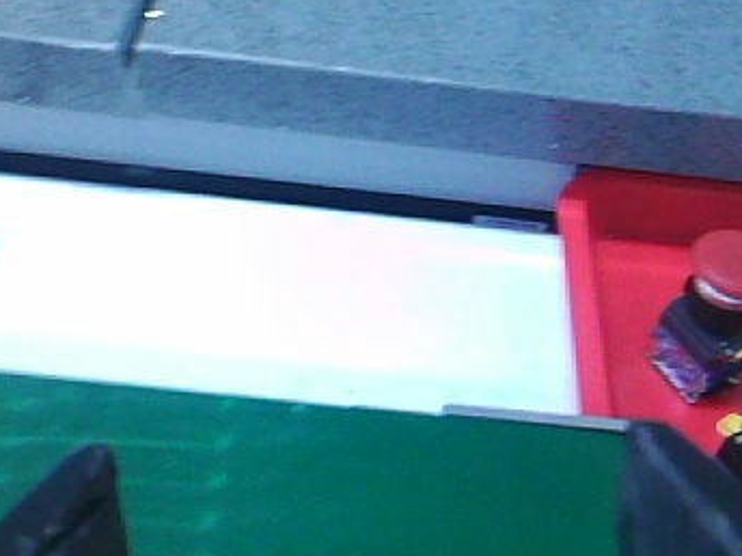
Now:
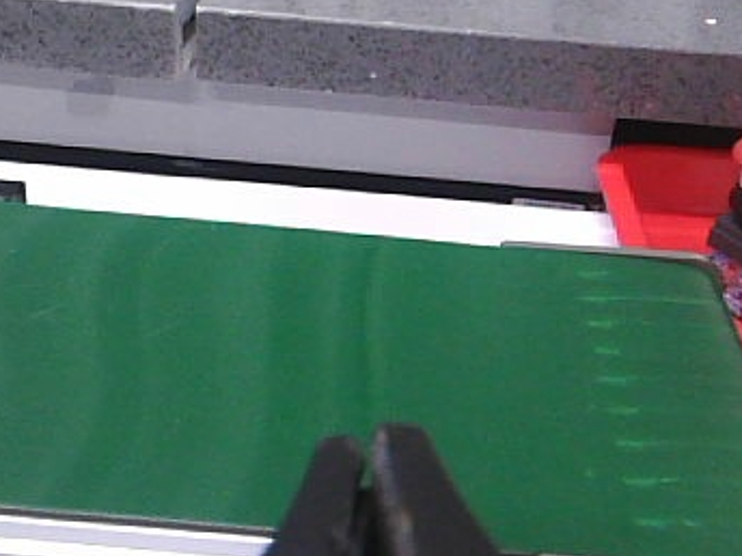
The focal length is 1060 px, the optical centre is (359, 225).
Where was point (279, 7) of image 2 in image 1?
[226, 43]
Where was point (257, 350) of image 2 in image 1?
out of view
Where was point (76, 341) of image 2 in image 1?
out of view
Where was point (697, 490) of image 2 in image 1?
out of view
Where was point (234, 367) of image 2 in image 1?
out of view
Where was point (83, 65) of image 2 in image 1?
[21, 96]
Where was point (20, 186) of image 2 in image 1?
out of view
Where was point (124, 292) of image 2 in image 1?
hidden
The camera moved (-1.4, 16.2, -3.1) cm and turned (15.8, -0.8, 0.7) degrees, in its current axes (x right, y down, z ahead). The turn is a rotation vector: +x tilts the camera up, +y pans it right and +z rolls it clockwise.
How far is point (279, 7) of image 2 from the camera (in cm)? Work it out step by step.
Match in image 1: (226, 43)
Lens distortion: small
Without the rotation = (226, 43) rotated by (-15.8, 0.8, -0.7) degrees = (242, 339)
Shift in y = 339 - 7 = 332 px
Pixels from centre = 339 - 225 = 114 px
Depth = (focal length * move down - pixels from centre * move ahead) / shift = (1060 * 16.2 - 114 * (-3.1)) / 332 = (17172 - (-353.4)) / 332 = 17525.4 / 332 = 52.8 cm
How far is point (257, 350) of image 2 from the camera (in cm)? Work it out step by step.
Match in image 1: out of view, so can't triangulate
Depth ~ 31.7 cm
